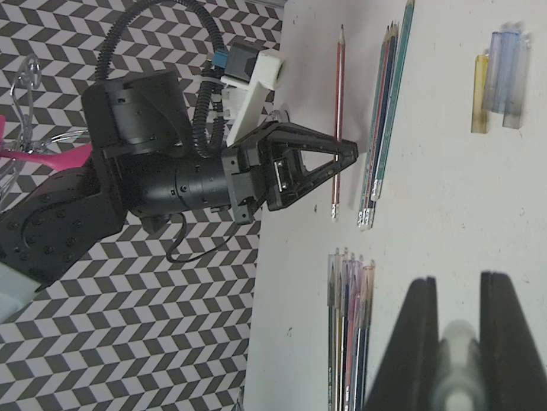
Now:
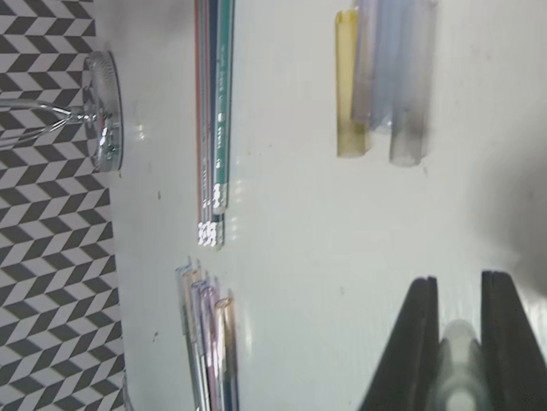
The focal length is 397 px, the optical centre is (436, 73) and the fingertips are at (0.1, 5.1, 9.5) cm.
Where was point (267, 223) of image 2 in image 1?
[410, 197]
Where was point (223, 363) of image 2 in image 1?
[362, 316]
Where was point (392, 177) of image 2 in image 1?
[501, 139]
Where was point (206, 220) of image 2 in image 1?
[364, 207]
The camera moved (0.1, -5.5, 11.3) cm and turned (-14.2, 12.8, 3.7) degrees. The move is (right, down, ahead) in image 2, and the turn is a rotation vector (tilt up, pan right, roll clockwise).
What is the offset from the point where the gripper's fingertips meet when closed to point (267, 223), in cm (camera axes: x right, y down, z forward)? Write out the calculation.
Same point in image 1: (410, 197)
Lens distortion: small
With the camera's turn undone = (410, 197) rotated by (14.2, -12.8, -3.7) degrees = (326, 101)
Shift in y = 101 - 223 = -122 px
Pixels from centre = 101 - 73 = 28 px
Depth = (focal length * move down - pixels from centre * move ahead) / shift = (397 * (-5.5) - 28 * 11.3) / (-122) = (-2183.5 - 316.4) / (-122) = -2499.9 / (-122) = 20.5 cm
Right of the camera ~ -8.8 cm
Down from the camera ~ 7.3 cm
From the fingertips = (right, down, depth) - fingertips = (-8.8, 7.3, 20.5) - (0.1, 5.1, 9.5) = (-8.9, 2.2, 11.0) cm
Would the fingertips close on that exact spot? no
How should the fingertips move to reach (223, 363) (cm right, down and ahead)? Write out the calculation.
Same point in image 1: (362, 316)
Lens distortion: small
With the camera's turn undone = (362, 316) rotated by (14.2, -12.8, -3.7) degrees = (291, 213)
Shift in y = 213 - 363 = -150 px
Pixels from centre = 213 - 73 = 140 px
Depth = (focal length * move down - pixels from centre * move ahead) / shift = (397 * (-5.5) - 140 * 11.3) / (-150) = (-2183.5 - 1582) / (-150) = -3765.5 / (-150) = 25.1 cm
Right of the camera ~ -13.6 cm
Down from the camera ~ 17.1 cm
From the fingertips = (right, down, depth) - fingertips = (-13.6, 17.1, 25.1) - (0.1, 5.1, 9.5) = (-13.7, 12.0, 15.6) cm
Would the fingertips close on that exact spot? no
